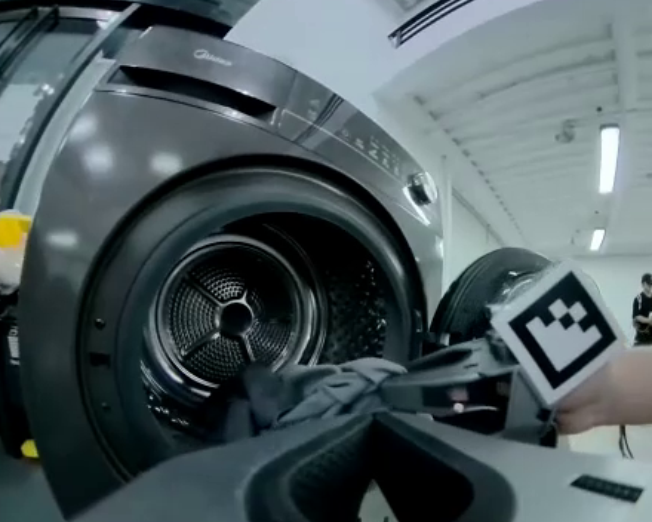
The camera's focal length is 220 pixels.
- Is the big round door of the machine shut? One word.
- No
- Distance, point [526, 129] to the drum at [228, 318]?
- I get 3.04 metres.
- Range to point [513, 186]?
- Roughly 2.60 metres from the viewpoint.
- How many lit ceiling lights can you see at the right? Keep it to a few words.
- Two lights
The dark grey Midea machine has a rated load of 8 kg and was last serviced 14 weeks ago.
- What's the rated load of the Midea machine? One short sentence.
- Its rated load is 8 kg.
- If you stretched a string from point [267, 122] straight to point [513, 186], how long would it be?
- Estimated: 3.77 metres.
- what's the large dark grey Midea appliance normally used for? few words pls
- Washing or drying clothes
- Which is closest to the camera between the drum at [228, 318] and point [526, 129]?
- The drum at [228, 318], it seems.
